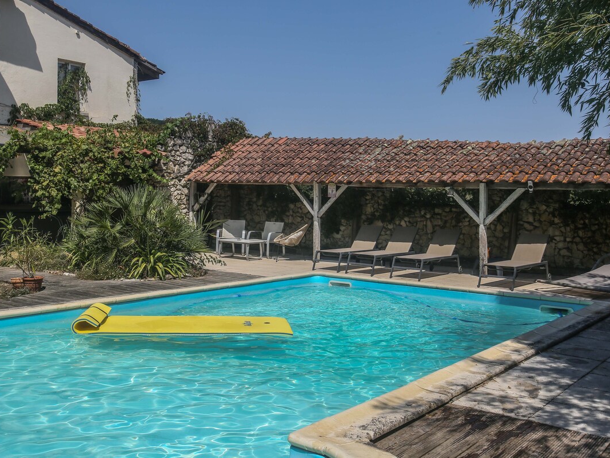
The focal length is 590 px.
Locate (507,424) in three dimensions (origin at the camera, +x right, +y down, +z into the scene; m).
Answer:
(1.36, 1.32, 4.00)

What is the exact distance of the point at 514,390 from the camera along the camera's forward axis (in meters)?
4.79

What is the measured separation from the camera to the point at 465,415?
13.7 ft

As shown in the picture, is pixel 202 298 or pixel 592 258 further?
pixel 592 258

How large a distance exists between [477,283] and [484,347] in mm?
3832

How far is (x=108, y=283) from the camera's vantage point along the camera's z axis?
10482 mm

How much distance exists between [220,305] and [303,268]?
12.7 ft

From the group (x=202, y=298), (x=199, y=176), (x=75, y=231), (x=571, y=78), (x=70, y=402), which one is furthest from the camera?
(x=199, y=176)

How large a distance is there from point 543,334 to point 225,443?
12.8ft

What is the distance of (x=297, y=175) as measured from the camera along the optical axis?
14.5 m

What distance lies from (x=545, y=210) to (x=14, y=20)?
15.4 metres

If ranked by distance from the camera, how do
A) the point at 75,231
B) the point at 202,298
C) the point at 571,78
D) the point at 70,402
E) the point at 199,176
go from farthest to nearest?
the point at 199,176, the point at 75,231, the point at 202,298, the point at 571,78, the point at 70,402

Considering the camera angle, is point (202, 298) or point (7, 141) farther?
point (7, 141)

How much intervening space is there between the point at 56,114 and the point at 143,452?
15.4 meters

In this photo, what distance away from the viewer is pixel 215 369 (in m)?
6.57

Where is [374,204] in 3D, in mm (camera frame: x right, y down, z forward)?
(1930, -690, 16321)

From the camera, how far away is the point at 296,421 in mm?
5164

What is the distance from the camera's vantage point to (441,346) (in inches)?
303

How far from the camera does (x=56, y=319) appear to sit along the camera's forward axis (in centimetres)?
809

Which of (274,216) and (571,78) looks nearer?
(571,78)

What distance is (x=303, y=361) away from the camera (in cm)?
695

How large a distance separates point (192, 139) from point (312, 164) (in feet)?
13.0

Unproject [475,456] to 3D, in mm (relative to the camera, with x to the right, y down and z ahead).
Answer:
(1001, 1332, 3467)
